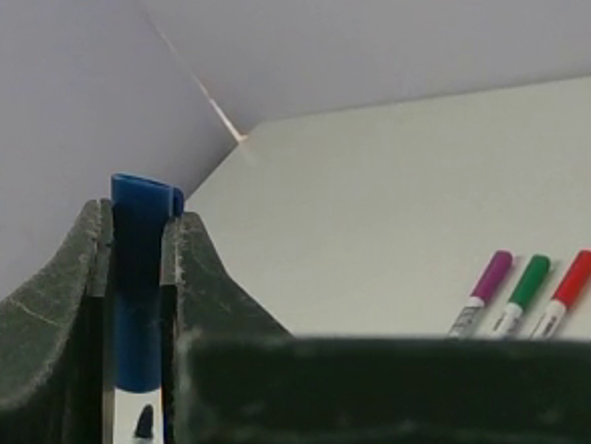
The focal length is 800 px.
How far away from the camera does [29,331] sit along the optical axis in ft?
0.285

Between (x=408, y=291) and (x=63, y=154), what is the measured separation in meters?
0.463

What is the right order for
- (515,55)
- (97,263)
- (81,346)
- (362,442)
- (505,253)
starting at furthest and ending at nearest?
1. (515,55)
2. (505,253)
3. (97,263)
4. (81,346)
5. (362,442)

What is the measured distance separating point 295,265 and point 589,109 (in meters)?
0.263

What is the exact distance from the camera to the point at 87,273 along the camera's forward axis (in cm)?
10.8

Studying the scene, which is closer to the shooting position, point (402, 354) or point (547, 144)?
point (402, 354)

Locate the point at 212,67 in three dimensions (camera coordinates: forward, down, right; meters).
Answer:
(0.958, -0.189, -0.102)

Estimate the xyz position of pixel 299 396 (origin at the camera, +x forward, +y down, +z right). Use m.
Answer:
(0.035, 0.007, 0.000)

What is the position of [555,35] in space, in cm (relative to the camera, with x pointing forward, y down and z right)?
(67.1, -15.4, 21.1)

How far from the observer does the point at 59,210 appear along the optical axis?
2.861 feet

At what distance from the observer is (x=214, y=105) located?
3.322ft

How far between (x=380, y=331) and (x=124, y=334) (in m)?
0.442

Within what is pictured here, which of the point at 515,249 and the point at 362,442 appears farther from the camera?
the point at 515,249

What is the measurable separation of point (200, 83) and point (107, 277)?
89.5 centimetres

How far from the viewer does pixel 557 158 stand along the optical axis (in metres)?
0.617

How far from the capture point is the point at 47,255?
864 mm

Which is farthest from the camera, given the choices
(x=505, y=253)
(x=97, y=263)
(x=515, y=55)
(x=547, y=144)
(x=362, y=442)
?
(x=515, y=55)

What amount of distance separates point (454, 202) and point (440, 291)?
9.9 cm

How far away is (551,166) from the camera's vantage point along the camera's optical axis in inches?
24.13

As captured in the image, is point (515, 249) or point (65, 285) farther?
point (515, 249)

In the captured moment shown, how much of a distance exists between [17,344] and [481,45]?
27.00 inches

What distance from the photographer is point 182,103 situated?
0.981 m

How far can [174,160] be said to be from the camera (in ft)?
3.198
